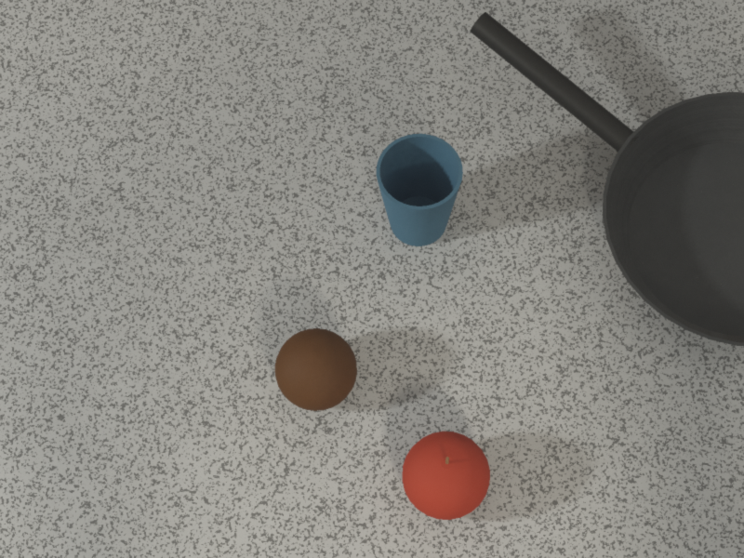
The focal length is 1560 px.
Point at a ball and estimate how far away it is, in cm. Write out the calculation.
Pixel: (315, 369)
Endpoints: (286, 340), (344, 398)
Size in pixels = √((344 − 286)² + (398 − 340)²) = 82 px
Real size ≈ 6.5 cm
Distance = focal length × real size / size in pixels = 1560 × 6.5 / 82 = 123.7 cm
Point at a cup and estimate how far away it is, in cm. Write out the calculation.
Pixel: (418, 184)
Endpoints: (377, 175), (453, 201)
Size in pixels = √((453 − 377)² + (201 − 175)²) = 80 px
Real size ≈ 7.0 cm
Distance = focal length × real size / size in pixels = 1560 × 7.0 / 80 = 136.5 cm
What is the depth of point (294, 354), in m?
1.239
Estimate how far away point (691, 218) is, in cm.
135.0
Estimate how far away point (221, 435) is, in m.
1.278
